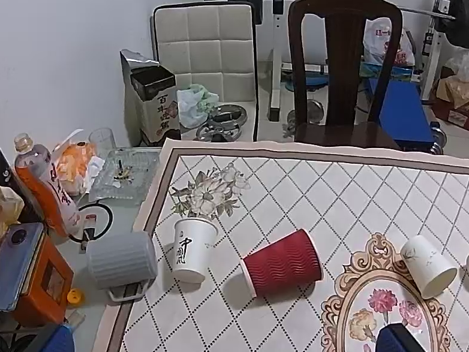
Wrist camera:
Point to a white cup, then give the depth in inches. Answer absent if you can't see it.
<193, 249>, 22.4 inches

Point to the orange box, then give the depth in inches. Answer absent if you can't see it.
<43, 285>, 20.3 inches

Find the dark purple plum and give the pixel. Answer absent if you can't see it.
absent

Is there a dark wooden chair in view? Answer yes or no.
yes

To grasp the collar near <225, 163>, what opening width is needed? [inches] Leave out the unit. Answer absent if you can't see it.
absent

